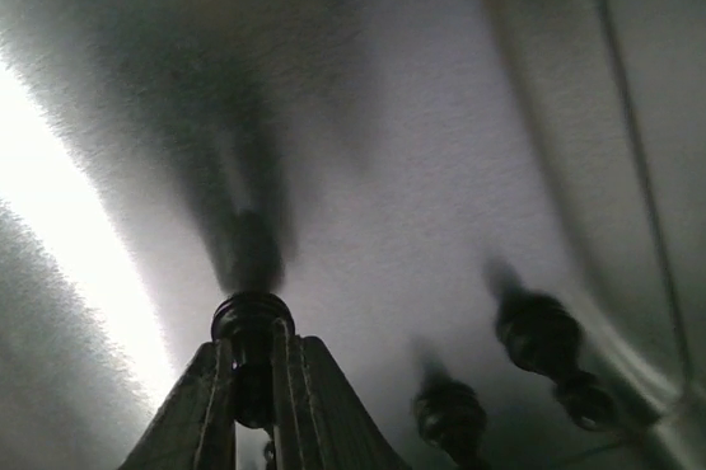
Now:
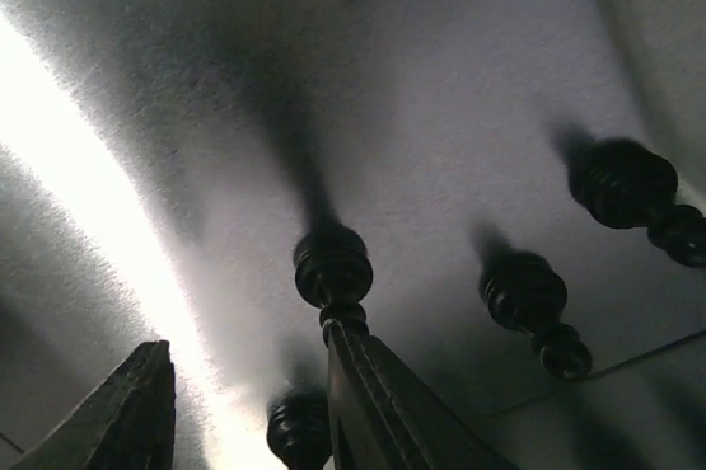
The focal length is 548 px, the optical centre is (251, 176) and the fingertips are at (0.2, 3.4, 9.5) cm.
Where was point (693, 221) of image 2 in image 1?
[590, 391]
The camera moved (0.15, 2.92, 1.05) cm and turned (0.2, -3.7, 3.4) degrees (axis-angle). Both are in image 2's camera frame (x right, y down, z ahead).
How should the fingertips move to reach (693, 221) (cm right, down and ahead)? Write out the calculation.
Same point in image 1: (590, 391)
Lens distortion: small
Without the rotation = (590, 391) rotated by (-0.2, 3.7, -3.4) degrees = (655, 380)
Parallax in y = 380 - 221 = 159 px
Pixels from centre = 380 - 176 = 204 px
Depth = (focal length * move down - pixels from centre * move ahead) / parallax = (548 * 2.92 - 204 * 1.05) / 159 = (1600.16 - 214.2) / 159 = 1385.96 / 159 = 8.7 cm
Right of the camera ~ 7.2 cm
Down from the camera ~ 0.7 cm
From the fingertips = (right, down, depth) - fingertips = (7.2, 0.7, 8.7) - (0.2, 3.4, 9.5) = (7.0, -2.7, -0.8) cm
If I closed now, would that point be between the fingertips? no
